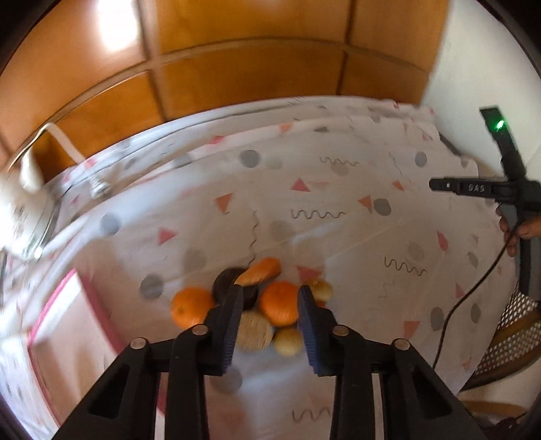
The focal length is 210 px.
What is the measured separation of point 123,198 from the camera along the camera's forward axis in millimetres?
225

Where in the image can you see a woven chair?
(514, 332)

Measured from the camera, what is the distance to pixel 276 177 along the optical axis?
28.0 cm

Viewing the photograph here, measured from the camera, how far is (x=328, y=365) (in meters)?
0.064

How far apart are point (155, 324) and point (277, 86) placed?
444 millimetres

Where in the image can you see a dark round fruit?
(227, 281)

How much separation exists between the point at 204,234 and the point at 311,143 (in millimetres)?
221

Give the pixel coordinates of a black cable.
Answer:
(473, 288)

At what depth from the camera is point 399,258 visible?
8.68 inches

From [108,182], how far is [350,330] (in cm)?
39.4

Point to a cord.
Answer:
(445, 328)

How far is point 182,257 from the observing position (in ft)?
0.701

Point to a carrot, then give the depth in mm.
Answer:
(259, 271), 182 mm

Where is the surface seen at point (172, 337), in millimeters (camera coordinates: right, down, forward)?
(-93, 98, 168)

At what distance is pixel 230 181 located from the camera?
0.892 feet

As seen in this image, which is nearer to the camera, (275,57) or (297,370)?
(297,370)

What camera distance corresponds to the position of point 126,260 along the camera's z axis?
0.206 metres

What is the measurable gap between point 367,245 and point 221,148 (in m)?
0.235

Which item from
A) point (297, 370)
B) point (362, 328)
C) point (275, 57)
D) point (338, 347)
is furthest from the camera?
point (275, 57)

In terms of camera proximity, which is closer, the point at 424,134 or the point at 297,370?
the point at 297,370

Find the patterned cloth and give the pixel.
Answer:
(338,210)

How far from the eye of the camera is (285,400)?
5.62 inches

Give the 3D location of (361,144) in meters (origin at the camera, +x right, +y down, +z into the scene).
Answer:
(0.158, -0.156, 0.306)
